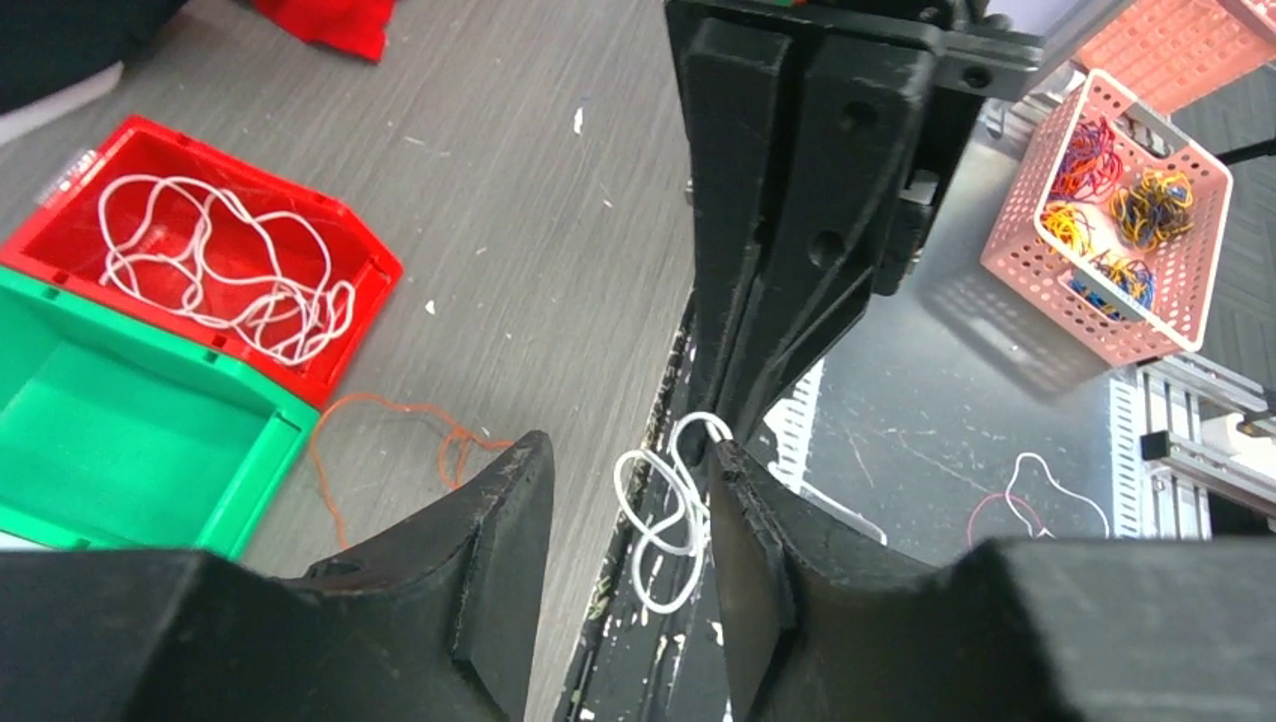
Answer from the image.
**If you cut the photo in half but wanted to keep the pink basket at x=1025, y=256, which half would you keep, left or right?**
Right.

**Would turning the camera right swing it away from or toward the pink basket at x=1025, y=256?**
Toward.

**If a hook dragged the green plastic bin at x=152, y=435 horizontally until it lined up with the picture's centre, would it move left or right?**
Right.

